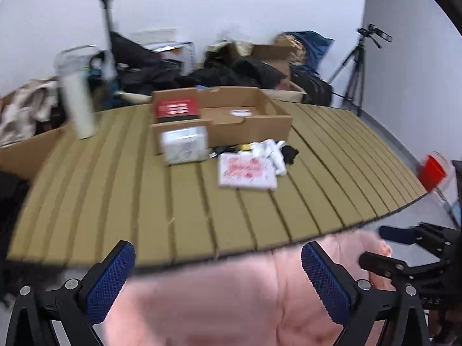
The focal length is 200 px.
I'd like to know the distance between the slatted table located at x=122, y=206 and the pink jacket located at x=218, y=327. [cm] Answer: 23.9 cm
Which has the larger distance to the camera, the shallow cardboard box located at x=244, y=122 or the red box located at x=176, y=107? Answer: the red box
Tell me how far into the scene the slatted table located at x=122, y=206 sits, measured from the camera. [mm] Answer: 305 mm
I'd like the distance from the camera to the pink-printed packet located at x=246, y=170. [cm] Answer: 35.4 cm
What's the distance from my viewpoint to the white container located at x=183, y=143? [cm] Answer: 34.4 cm
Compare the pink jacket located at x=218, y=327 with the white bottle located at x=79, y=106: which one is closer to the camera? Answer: the pink jacket
